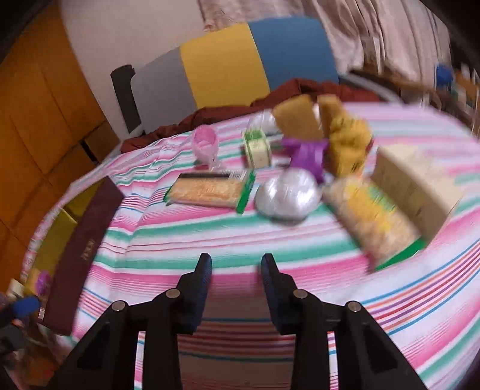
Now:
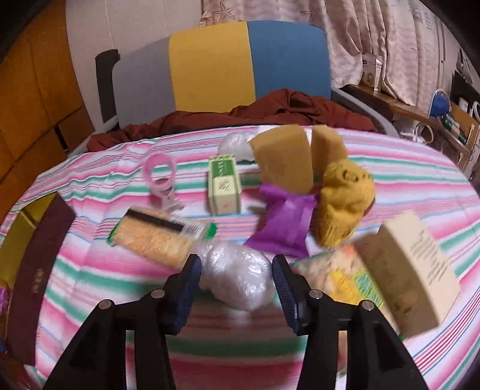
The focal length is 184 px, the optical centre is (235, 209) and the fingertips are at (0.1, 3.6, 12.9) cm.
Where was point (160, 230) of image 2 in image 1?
[210, 180]
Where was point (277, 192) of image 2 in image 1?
[296, 142]
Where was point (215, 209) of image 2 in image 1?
[252, 164]
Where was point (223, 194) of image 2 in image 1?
[257, 151]
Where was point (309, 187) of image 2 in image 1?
[320, 137]
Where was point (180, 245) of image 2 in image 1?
[230, 184]
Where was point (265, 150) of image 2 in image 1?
[282, 114]
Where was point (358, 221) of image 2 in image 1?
[362, 157]
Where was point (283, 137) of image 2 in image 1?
[296, 104]
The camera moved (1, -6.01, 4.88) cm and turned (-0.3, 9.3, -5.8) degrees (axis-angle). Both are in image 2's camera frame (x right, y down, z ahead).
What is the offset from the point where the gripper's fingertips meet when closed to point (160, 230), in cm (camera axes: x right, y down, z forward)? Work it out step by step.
In image 1: (210, 180)
Lens distortion: small
Without the rotation = (210, 180) rotated by (0.3, -9.3, 5.8) degrees = (182, 174)
Disparity in y = 174 - 230 = -56 px
Pixels from centre = 174 - 209 = -35 px
Depth = (focal length * move down - pixels from centre * move ahead) / disparity = (184 * (-6.01) - (-35) * 4.88) / (-56) = (-1105.84 - (-170.8)) / (-56) = -935.04 / (-56) = 16.7 cm
Right of the camera ≈ -7.4 cm
Down from the camera ≈ 2.1 cm
Offset = (right, down, depth) - fingertips = (-7.4, 2.1, 16.7) - (0.1, 3.6, 12.9) = (-7.5, -1.5, 3.8) cm
Is that point where the fingertips would close? no
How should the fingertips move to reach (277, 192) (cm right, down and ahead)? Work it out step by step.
In image 1: (296, 142)
Lens distortion: too large to triangulate
Estimated depth ≈ 16.1 cm
Right of the camera = (x - centre x) * depth / focal length = (277 - 235) * 16.1 / 184 = 3.7 cm
Down from the camera = (y - centre y) * depth / focal length = (192 - 209) * 16.1 / 184 = -1.5 cm
Offset = (right, down, depth) - fingertips = (3.7, -1.5, 16.1) - (0.1, 3.6, 12.9) = (3.6, -5.1, 3.2) cm
Is that point where the fingertips would close? no
